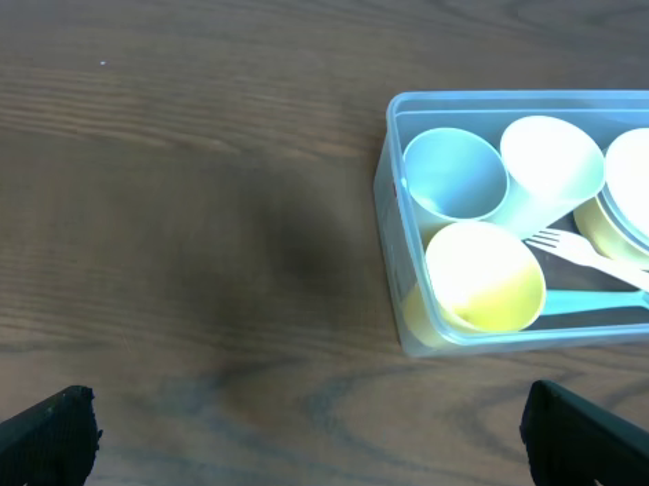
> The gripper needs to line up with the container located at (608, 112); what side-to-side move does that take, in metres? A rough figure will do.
Close to 0.25 metres to the right.
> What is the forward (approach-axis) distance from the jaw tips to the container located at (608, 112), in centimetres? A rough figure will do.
The container located at (608, 112) is 30 centimetres ahead.
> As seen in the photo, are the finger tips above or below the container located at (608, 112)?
In the photo, the finger tips are below the container located at (608, 112).
